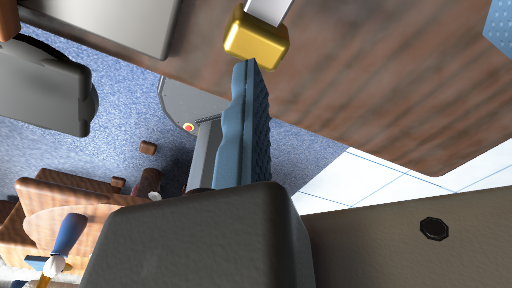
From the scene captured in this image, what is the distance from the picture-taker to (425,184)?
6.480 feet

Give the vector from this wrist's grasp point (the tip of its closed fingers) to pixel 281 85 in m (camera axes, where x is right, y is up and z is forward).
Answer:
(0.030, 0.043, 0.219)

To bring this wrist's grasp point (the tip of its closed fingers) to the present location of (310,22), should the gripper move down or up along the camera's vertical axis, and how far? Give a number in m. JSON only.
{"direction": "up", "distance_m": 0.098}

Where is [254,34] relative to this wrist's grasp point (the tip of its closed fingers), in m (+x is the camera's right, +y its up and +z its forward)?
(-0.005, 0.054, 0.081)

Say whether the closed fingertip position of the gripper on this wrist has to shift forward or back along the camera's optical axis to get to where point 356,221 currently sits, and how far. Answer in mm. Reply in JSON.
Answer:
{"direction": "back", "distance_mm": 81}

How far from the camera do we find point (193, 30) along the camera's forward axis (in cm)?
29.6

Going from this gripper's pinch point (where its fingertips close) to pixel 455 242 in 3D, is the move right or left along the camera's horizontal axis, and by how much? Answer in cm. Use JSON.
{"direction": "right", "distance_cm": 2.9}

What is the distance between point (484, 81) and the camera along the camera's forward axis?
34.2 cm

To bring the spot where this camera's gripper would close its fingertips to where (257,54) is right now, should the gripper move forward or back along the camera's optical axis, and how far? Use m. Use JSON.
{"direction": "forward", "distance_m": 0.093}

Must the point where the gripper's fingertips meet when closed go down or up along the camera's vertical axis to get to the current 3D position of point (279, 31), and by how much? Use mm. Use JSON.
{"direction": "up", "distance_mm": 61}

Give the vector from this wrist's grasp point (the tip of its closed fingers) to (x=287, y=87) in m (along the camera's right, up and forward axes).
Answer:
(0.038, 0.041, 0.221)

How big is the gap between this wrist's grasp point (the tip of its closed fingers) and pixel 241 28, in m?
0.097

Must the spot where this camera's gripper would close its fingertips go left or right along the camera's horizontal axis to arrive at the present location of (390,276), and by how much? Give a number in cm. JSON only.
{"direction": "right", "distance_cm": 1.8}

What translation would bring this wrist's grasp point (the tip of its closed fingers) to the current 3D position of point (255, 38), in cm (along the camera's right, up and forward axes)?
(-0.4, 5.1, 8.3)

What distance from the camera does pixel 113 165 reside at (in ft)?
5.977

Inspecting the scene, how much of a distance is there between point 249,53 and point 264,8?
3.7 centimetres

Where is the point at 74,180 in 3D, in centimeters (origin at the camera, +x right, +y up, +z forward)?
(-129.6, -26.1, 188.8)

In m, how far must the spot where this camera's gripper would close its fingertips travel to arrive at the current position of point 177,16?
0.192

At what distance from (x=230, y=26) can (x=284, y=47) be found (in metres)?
0.047
